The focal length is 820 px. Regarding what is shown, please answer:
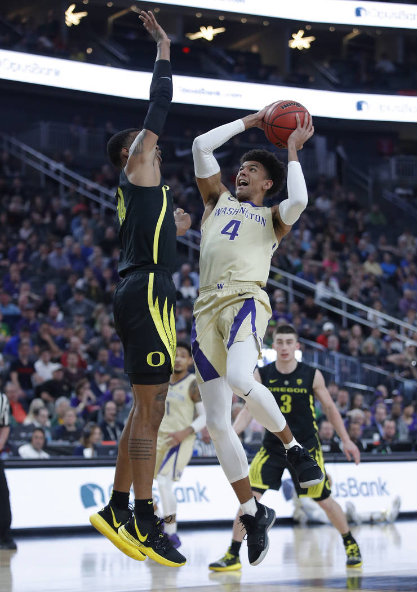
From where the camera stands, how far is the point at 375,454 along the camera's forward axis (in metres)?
11.9

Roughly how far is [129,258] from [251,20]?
20.1m

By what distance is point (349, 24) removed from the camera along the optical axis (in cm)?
2258

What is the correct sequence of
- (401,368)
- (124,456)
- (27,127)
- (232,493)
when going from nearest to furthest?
(124,456), (232,493), (401,368), (27,127)

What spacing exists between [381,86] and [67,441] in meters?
16.6

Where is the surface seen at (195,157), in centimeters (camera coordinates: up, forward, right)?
(95, 561, -9)

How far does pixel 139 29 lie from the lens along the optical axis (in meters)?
26.1

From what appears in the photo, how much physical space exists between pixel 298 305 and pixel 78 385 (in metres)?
6.67

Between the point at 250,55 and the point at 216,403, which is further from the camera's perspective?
the point at 250,55

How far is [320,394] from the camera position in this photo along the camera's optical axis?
804cm

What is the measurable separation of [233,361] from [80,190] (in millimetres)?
14558

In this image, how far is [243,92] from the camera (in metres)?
21.3

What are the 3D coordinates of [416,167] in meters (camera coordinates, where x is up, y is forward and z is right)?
(4.05, 25.83, 6.58)

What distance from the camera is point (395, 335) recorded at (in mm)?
16641

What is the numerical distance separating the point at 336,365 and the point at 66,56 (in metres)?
9.91

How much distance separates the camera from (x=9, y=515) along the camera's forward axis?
8.59 metres

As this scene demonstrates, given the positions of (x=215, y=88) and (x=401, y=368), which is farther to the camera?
(x=215, y=88)

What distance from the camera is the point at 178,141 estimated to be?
2370 centimetres

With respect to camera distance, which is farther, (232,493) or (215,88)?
(215,88)

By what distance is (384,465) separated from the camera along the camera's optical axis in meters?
12.0

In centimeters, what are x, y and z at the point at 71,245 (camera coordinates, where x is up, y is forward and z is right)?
(102, 1661, -279)

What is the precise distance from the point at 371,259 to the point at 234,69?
7.28 metres

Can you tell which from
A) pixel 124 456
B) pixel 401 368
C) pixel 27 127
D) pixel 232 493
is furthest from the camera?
pixel 27 127
